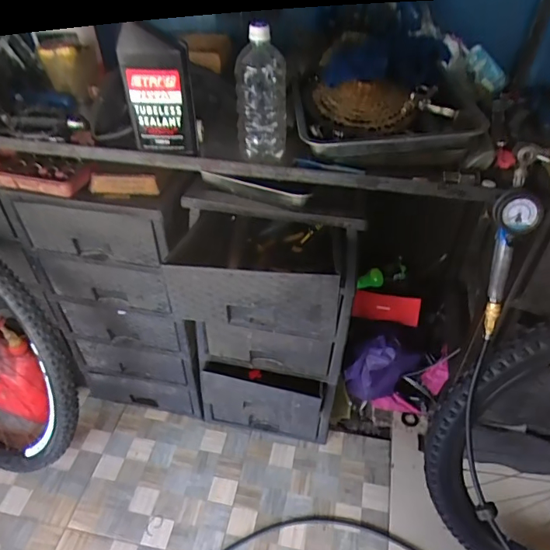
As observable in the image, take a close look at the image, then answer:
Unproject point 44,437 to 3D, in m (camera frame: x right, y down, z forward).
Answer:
(-0.589, 0.416, 1.205)

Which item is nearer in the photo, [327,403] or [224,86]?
[224,86]

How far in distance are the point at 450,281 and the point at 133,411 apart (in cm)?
101.9

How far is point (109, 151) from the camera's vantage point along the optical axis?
32.98 inches

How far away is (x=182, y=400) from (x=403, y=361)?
2.063 ft

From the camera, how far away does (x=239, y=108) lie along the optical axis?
2.503ft

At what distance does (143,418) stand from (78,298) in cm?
45.9

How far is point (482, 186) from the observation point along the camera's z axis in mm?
744

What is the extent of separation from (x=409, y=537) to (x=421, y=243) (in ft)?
2.42

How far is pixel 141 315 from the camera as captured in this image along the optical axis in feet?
3.70

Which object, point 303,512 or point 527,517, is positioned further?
point 303,512

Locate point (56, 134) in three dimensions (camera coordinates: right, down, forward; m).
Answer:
(-0.402, -0.259, 0.866)

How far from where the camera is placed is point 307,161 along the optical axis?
0.81 m

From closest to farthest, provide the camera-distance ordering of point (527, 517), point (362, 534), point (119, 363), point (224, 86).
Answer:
point (224, 86)
point (527, 517)
point (362, 534)
point (119, 363)

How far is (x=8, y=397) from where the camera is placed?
1.26m

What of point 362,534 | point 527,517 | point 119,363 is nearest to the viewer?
point 527,517

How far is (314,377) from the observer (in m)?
1.17

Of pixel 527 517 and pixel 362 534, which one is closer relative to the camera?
pixel 527 517

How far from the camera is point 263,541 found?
3.780ft

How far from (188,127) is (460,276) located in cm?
95.1

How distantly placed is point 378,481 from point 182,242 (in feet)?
2.74

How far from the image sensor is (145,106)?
30.14 inches

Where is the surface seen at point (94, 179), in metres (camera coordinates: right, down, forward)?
(-0.355, -0.189, 0.928)
